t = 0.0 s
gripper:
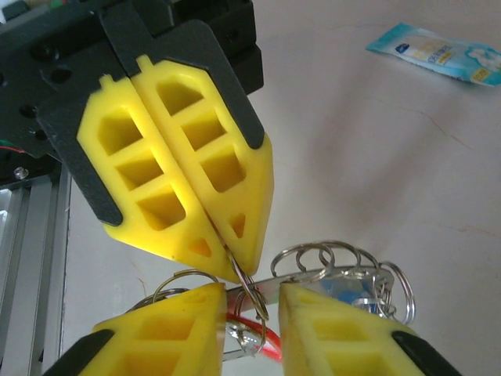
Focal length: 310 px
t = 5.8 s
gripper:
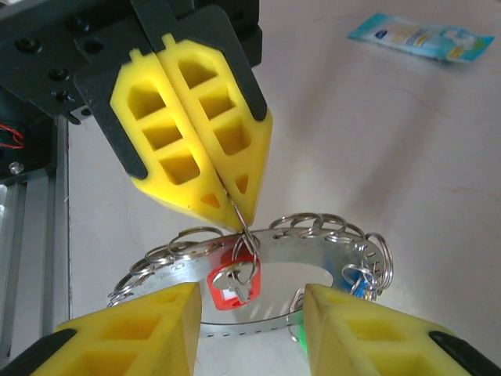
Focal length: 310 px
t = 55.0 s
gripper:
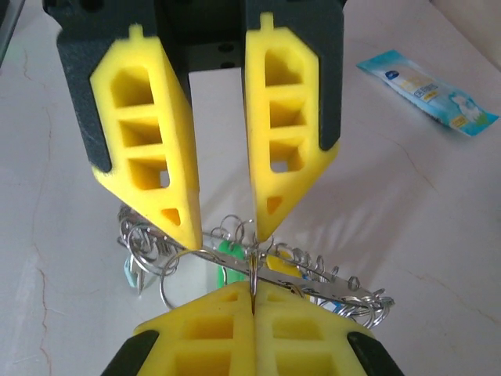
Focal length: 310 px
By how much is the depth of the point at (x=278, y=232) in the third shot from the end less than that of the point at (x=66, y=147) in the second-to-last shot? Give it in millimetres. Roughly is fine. 76
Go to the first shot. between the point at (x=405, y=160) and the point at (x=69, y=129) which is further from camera point at (x=405, y=160)
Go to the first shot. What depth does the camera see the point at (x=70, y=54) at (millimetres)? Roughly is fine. 89
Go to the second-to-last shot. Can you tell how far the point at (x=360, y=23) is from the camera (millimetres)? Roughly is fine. 498
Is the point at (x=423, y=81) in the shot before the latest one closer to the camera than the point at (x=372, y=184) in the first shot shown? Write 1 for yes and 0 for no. 0
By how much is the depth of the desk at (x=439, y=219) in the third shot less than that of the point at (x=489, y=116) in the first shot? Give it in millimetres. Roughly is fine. 55
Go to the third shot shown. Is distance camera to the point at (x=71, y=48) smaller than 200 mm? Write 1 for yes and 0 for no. 1
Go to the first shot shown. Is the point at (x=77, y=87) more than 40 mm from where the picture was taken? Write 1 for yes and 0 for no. 1
